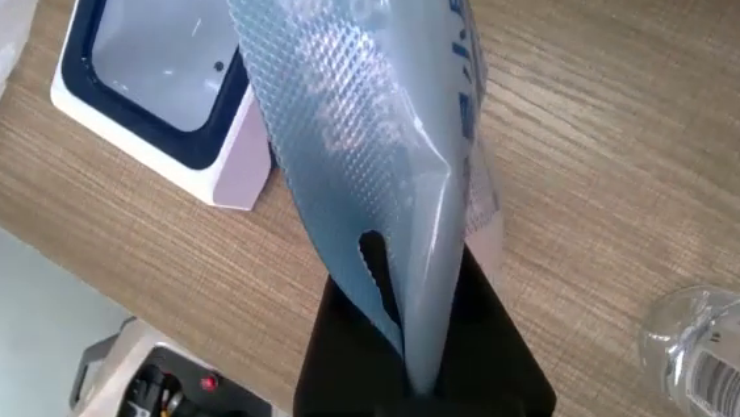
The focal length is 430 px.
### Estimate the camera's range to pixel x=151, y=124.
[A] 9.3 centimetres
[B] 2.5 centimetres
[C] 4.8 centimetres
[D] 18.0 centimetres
[D] 18.0 centimetres

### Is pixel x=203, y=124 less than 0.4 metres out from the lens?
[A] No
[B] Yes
[B] Yes

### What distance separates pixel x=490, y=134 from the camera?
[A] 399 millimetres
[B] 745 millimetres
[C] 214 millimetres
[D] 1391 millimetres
[C] 214 millimetres

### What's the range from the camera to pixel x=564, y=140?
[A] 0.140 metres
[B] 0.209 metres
[B] 0.209 metres

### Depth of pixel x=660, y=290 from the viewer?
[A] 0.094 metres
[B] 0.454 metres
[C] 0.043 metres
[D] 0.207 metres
[D] 0.207 metres

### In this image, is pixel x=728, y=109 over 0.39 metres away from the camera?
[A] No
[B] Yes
[A] No

